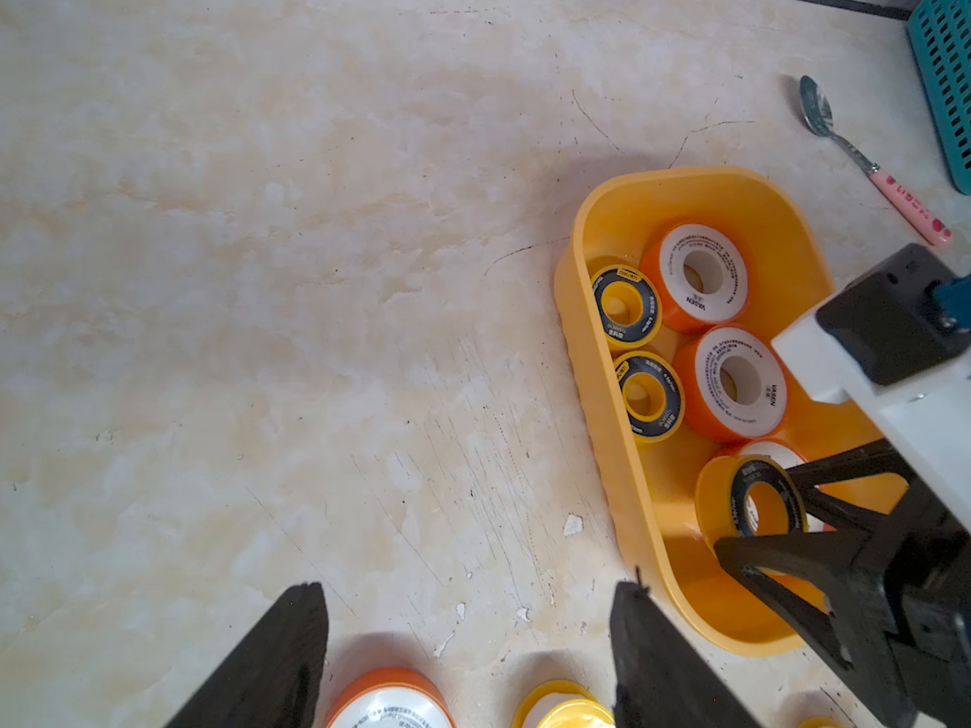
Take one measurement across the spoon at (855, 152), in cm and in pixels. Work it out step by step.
Actual size ≈ 16.8 cm
Edges: (800, 91), (940, 247)
Size in pixels = sqrt((940 - 800)^2 + (247 - 91)^2) = 210 px
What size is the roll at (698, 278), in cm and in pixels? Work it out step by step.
Actual size ≈ 6.8 cm
Edges: (675, 224), (717, 323)
Size in pixels = sqrt((717 - 675)^2 + (323 - 224)^2) = 108 px
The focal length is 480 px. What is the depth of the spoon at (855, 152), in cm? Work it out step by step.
Depth = focal length * actual size / size in pixels = 480 * 16.8 / 210 = 38.4 cm
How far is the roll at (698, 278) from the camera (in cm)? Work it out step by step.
Depth = focal length * actual size / size in pixels = 480 * 6.8 / 108 = 30.2 cm
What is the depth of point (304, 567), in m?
0.254
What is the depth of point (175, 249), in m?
0.286
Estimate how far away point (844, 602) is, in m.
0.167
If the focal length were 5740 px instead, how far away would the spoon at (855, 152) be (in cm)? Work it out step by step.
Depth = focal length * actual size / size in pixels = 5740 * 16.8 / 210 = 459.2 cm
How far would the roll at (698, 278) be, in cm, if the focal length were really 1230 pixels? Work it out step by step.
Depth = focal length * actual size / size in pixels = 1230 * 6.8 / 108 = 77.4 cm
